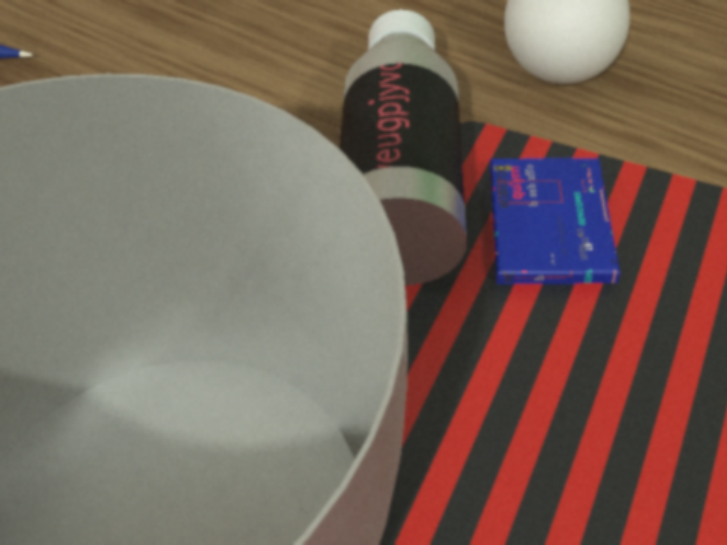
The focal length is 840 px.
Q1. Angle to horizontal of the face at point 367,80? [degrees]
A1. Approximately 31°.

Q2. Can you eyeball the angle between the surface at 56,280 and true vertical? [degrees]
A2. Approximately 10°.

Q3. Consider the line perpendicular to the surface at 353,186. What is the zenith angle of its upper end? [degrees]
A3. Approximately 89°.

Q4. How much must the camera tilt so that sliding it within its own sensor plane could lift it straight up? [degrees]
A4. Approximately 51°.

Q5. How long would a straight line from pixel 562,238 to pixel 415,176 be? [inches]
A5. Approximately 2.7 in.

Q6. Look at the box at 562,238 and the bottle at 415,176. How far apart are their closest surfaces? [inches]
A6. Approximately 0.6 in.

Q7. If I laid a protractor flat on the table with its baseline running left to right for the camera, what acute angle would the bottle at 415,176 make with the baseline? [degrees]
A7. Approximately 88°.

